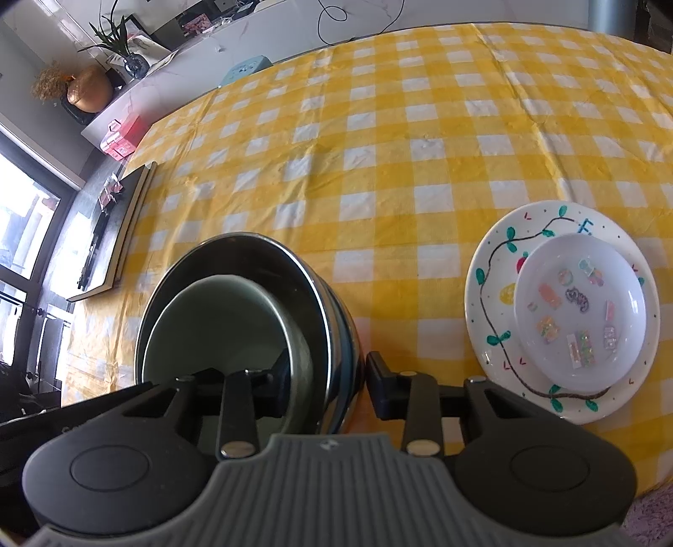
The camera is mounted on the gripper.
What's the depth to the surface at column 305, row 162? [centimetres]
29.5
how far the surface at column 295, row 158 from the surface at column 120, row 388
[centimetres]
31.2
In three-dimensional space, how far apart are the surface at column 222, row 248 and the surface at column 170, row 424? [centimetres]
10.2
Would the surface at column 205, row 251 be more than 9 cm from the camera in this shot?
yes
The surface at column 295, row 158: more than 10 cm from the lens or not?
yes
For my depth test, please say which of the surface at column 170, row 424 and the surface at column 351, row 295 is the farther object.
surface at column 351, row 295
